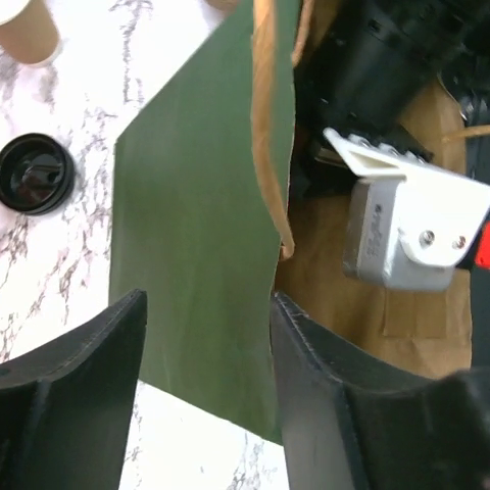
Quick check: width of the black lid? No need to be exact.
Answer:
Around 9 cm across.
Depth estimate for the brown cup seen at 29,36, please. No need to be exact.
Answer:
Depth: 43 cm.
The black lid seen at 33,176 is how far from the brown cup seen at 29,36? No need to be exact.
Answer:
Somewhere around 15 cm.
